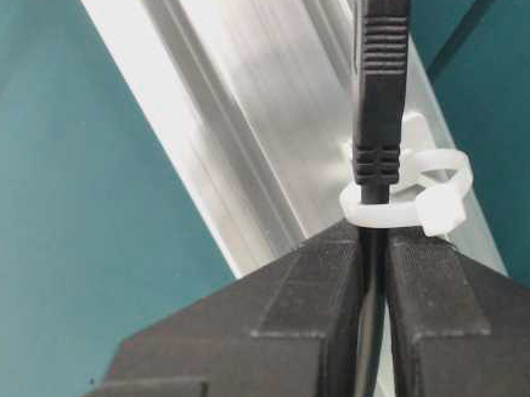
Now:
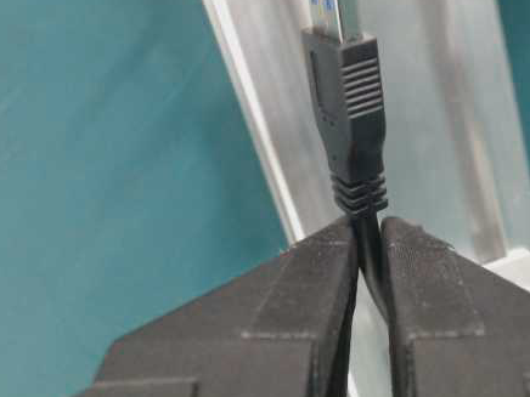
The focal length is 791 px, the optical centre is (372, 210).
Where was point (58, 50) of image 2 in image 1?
out of view
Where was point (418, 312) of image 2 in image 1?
on the gripper
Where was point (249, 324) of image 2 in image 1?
on the gripper
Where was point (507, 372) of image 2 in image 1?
on the gripper
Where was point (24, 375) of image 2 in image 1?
out of view
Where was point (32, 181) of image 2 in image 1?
out of view
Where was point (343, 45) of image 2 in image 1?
moved
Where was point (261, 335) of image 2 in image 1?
on the gripper
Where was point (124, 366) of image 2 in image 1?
on the gripper
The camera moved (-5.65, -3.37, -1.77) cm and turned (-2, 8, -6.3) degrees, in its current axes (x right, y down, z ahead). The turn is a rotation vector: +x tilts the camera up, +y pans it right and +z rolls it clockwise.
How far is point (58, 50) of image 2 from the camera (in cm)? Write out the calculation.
In image 1: out of view, so can't triangulate
Depth by eye ≈ 17.7 cm
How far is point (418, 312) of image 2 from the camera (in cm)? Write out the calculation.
In image 1: it moves with the camera, so can't triangulate
Depth by eye ≈ 10.5 cm
